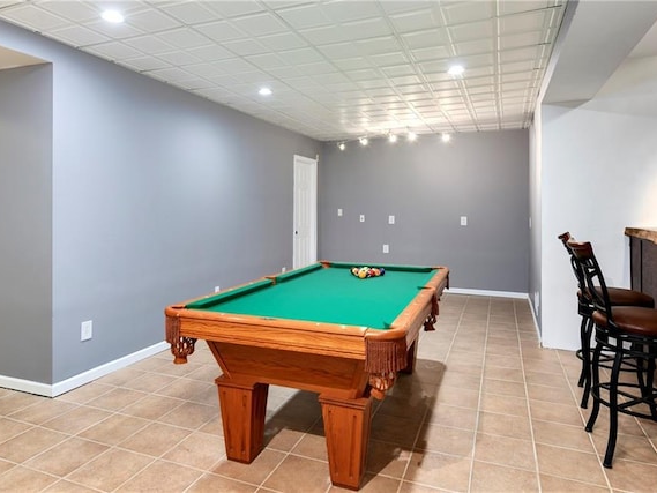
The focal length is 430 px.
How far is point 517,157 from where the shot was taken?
592 cm

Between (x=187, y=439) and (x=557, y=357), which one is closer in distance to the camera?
(x=187, y=439)

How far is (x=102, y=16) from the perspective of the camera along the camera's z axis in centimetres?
244

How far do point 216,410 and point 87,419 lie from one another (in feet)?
2.43

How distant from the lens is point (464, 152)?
617cm

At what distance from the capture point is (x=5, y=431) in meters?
2.35

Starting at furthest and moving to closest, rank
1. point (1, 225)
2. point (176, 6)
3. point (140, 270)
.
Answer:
point (140, 270) → point (1, 225) → point (176, 6)

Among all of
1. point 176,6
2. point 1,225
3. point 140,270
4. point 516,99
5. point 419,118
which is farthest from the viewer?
point 419,118

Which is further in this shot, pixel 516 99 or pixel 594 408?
pixel 516 99

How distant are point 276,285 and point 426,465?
1.36m

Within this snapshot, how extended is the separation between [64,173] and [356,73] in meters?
2.28

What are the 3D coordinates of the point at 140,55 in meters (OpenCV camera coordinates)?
(-1.35, -1.37, 3.06)

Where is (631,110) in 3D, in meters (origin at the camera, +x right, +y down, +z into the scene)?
(2.41, -1.08, 3.47)

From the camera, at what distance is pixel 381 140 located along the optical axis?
6581 millimetres

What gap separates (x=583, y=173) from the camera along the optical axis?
11.9 feet

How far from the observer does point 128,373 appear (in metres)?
3.22

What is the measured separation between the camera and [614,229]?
11.7 feet

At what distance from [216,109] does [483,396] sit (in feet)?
11.7

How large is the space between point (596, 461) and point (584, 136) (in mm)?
2599

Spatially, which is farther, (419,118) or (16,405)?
(419,118)

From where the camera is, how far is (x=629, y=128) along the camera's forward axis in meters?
3.49

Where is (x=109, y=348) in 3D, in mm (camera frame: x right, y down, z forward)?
(-1673, 775, 3242)

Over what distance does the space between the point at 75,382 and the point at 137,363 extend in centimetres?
54
